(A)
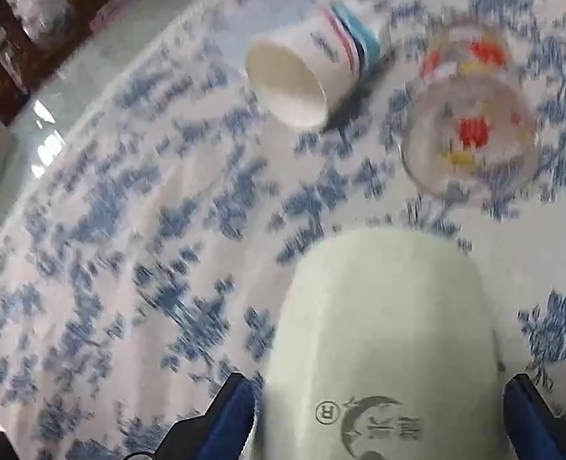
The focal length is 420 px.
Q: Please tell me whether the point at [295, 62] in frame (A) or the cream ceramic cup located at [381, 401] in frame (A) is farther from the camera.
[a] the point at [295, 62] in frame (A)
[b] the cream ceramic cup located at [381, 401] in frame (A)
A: [a]
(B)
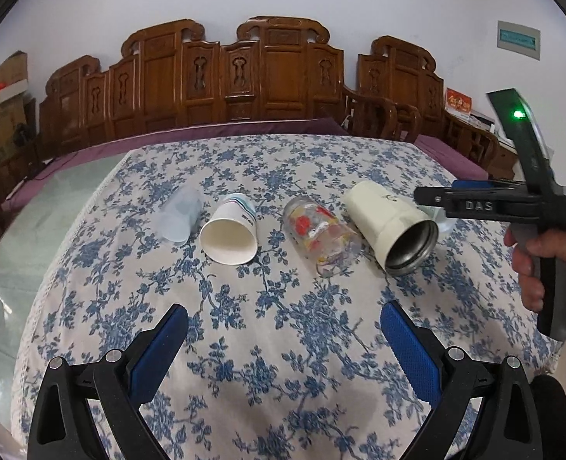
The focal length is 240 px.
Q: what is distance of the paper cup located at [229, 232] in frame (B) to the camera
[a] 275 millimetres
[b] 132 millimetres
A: [a]
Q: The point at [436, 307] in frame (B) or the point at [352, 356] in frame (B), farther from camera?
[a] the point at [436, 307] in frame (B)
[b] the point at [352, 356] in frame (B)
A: [a]
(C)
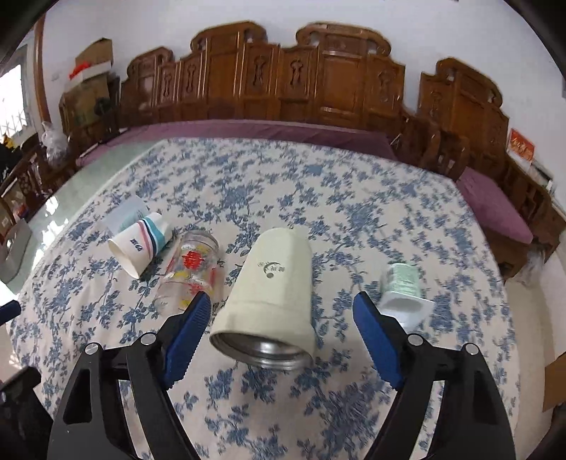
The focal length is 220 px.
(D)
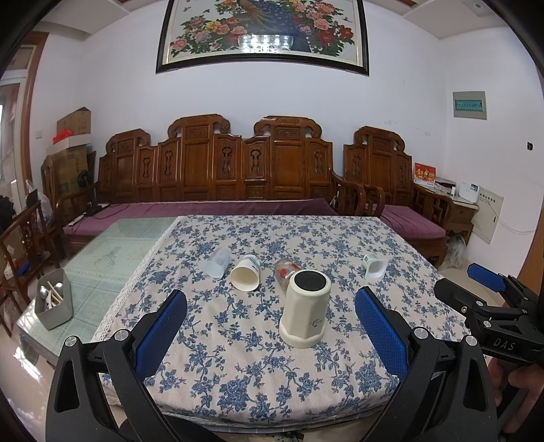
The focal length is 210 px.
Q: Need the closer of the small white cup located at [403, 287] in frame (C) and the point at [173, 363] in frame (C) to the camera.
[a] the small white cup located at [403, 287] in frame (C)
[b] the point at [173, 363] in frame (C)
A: [b]
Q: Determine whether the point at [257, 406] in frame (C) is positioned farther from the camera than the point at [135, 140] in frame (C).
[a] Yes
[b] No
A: [b]
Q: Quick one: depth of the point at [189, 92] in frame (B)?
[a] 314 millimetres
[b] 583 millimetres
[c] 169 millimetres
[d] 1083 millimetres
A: [d]
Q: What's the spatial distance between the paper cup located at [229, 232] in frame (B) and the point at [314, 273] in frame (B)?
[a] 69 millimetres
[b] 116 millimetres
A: [b]
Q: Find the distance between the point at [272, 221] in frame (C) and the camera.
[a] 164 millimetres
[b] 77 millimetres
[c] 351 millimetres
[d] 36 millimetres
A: [c]
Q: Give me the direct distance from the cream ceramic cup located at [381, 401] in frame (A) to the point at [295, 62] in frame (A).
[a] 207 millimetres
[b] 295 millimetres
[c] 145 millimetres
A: [a]
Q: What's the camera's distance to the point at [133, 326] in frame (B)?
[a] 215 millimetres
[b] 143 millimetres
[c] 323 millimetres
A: [a]
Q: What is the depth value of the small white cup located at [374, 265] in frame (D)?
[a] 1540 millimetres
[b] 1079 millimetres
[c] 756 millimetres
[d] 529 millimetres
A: [d]
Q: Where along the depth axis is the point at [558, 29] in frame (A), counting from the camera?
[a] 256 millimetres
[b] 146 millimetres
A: [a]
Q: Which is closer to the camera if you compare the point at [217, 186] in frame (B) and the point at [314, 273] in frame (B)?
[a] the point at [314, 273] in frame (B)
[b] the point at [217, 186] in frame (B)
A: [a]
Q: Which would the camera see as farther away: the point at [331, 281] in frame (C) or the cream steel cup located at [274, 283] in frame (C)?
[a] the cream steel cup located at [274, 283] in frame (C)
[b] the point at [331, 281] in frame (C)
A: [b]
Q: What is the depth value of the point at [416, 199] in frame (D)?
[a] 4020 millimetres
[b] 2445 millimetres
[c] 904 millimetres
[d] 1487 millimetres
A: [d]
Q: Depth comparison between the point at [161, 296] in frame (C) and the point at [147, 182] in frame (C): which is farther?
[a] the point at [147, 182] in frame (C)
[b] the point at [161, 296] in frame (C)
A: [a]
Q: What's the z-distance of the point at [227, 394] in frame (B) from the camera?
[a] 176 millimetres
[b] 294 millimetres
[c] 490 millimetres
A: [a]
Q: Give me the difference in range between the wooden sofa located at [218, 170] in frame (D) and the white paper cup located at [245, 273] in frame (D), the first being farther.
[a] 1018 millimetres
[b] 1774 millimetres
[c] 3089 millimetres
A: [a]
